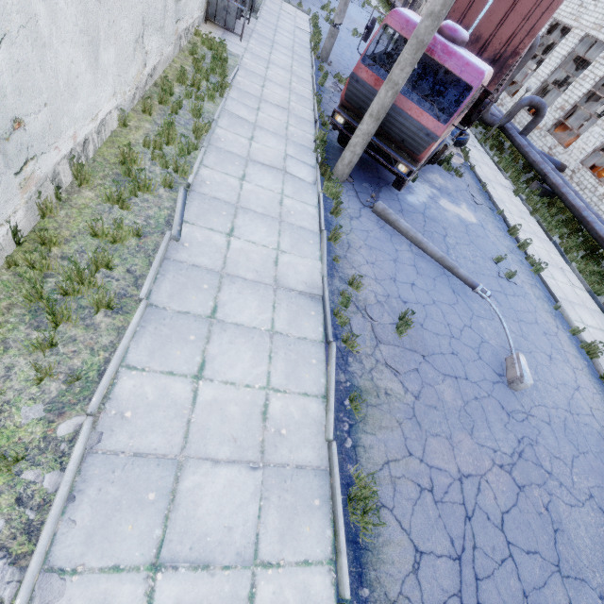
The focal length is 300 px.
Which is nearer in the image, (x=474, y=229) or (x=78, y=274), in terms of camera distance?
(x=78, y=274)

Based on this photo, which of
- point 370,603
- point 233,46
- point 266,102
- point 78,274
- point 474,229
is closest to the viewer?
point 370,603

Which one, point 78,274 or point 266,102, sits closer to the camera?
point 78,274

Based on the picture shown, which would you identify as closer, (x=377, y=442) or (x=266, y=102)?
(x=377, y=442)

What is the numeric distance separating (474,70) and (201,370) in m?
8.82

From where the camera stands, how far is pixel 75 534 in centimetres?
293

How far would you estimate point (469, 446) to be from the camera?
17.8 feet

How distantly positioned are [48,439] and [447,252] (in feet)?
32.5

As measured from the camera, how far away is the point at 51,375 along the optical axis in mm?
3471

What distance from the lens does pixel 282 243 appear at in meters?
6.51

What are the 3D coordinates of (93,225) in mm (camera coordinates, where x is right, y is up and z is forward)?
(-3402, 1258, 4938)

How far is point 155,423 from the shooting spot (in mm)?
3715

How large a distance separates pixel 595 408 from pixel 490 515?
537cm

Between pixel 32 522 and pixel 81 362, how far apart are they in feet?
5.31

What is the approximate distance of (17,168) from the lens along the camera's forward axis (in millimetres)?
3871

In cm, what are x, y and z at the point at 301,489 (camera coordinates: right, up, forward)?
(-1, -245, 395)

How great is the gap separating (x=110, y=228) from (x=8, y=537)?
13.4 feet

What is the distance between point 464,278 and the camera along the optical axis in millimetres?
8383

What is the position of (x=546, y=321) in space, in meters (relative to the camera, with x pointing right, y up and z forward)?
(7.58, -0.60, 9.34)

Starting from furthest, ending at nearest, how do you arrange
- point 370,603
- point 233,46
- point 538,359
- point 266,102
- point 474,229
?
point 233,46
point 474,229
point 266,102
point 538,359
point 370,603

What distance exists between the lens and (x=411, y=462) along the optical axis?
4.79 meters

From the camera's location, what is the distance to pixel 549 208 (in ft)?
54.7

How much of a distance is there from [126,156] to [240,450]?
604 cm
